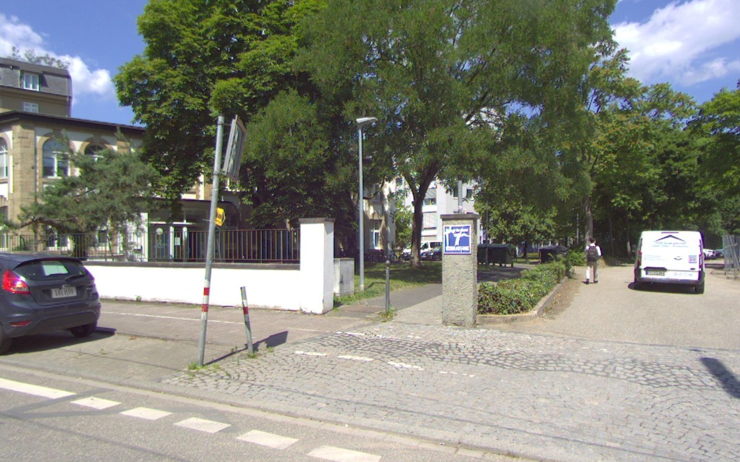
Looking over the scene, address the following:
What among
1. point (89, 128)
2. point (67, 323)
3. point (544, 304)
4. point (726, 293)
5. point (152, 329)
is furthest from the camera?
point (89, 128)

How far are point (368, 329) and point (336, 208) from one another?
12429 millimetres

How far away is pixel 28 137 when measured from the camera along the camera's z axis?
24.1 m

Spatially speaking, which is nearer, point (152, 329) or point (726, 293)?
point (152, 329)

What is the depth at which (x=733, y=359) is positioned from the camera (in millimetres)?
6507

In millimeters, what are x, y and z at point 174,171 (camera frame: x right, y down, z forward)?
(-8685, -2551, 21280)

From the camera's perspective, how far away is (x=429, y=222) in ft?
219

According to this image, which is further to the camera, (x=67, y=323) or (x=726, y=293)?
(x=726, y=293)

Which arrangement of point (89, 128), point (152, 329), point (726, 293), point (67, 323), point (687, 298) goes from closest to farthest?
point (67, 323) < point (152, 329) < point (687, 298) < point (726, 293) < point (89, 128)

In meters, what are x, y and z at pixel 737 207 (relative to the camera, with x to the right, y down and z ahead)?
(48.58, -2.96, 68.42)

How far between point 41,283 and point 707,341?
10000 millimetres

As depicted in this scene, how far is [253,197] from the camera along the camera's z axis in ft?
79.0

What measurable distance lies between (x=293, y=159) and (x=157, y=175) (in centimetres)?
802

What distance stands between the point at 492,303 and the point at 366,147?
8.50 metres

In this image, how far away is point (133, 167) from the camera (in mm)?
20487

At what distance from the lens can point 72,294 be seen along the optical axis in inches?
294

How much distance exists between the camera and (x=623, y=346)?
729 cm

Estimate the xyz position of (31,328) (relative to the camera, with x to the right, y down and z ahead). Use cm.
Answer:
(-500, 138, 690)

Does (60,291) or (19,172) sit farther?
(19,172)

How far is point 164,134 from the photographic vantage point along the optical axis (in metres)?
24.4

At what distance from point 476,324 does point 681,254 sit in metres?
10.8

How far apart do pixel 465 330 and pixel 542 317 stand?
2.05 m

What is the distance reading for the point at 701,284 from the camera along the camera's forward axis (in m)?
18.5
